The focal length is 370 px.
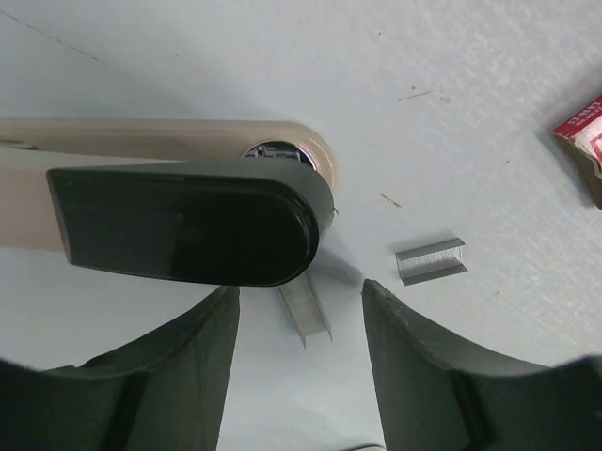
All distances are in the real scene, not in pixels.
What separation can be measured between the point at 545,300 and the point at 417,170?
9.0cm

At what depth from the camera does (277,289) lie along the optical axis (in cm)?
16.0

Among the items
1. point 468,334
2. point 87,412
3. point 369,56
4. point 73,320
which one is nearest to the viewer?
point 87,412

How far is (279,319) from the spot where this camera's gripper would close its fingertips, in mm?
32

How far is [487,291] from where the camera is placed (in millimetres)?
162

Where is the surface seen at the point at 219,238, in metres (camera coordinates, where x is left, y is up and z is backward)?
(0.019, -0.002, -0.083)

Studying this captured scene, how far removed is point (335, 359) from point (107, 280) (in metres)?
0.110

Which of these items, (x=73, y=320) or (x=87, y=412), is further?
(x=73, y=320)

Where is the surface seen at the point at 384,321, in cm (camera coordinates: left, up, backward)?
(-2.5, -2.9, -11.4)

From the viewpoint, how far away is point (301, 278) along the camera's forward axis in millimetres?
157

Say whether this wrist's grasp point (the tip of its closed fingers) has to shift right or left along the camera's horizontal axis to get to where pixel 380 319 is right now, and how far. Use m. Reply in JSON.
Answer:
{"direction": "right", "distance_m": 0.027}

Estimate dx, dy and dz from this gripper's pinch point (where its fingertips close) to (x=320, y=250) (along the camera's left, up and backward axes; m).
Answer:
(-0.008, 0.009, -0.003)

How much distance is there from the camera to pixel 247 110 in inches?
5.03

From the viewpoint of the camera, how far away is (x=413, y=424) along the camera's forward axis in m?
0.086

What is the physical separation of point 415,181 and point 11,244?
13.1cm

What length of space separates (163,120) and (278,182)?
71mm

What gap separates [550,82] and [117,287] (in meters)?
0.186

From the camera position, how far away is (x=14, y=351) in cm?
17.5

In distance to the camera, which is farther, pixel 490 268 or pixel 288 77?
pixel 490 268

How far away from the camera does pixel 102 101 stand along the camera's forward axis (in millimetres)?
126

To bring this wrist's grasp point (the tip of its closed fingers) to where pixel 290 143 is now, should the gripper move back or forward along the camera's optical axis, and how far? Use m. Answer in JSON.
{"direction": "back", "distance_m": 0.021}

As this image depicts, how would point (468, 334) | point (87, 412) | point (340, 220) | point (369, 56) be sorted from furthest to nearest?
point (340, 220) > point (369, 56) > point (468, 334) > point (87, 412)

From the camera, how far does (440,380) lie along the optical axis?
0.223 feet

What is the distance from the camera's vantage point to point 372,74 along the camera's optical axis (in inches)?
4.84

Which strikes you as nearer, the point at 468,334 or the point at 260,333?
the point at 468,334

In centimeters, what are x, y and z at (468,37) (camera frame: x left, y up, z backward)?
(-5.4, 6.2, -11.8)

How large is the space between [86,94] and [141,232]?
7.0cm
